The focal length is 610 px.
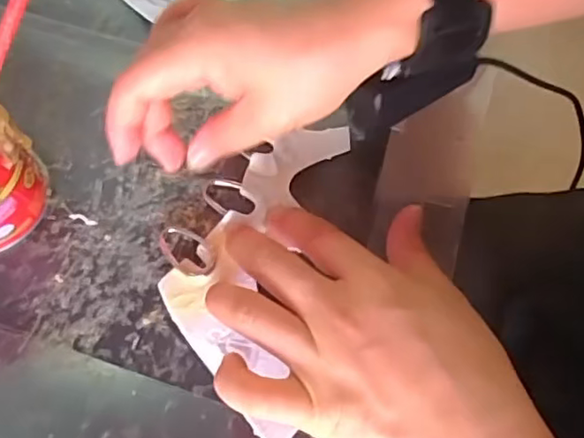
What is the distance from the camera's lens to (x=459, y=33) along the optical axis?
0.256 m

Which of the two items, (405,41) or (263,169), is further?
(263,169)

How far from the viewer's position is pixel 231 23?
0.812ft

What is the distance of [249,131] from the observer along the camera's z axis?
0.270m

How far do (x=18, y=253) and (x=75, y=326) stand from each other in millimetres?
51

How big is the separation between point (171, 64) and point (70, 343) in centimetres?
14.1

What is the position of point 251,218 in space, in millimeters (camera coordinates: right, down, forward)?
(-21, -2, 313)

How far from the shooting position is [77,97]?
13.67 inches

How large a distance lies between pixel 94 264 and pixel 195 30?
131mm

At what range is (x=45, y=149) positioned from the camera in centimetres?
33.5

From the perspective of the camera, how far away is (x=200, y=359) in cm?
29.0

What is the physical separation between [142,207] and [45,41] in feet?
0.427

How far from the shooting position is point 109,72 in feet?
1.155

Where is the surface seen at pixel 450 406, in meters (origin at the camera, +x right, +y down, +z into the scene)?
(0.057, 0.067, 0.226)

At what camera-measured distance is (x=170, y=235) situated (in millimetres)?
311

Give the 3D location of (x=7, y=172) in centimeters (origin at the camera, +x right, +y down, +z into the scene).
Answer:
(-12.8, -2.2, 27.5)

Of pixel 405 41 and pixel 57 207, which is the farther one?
pixel 57 207

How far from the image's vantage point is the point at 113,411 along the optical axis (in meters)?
0.279

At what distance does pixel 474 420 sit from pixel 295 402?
0.066 metres

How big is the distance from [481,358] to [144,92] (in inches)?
6.80
